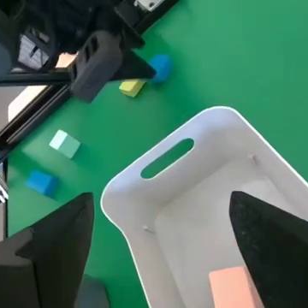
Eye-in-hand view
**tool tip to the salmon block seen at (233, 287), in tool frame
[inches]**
right 2.4; down 4.0; forward 2.2

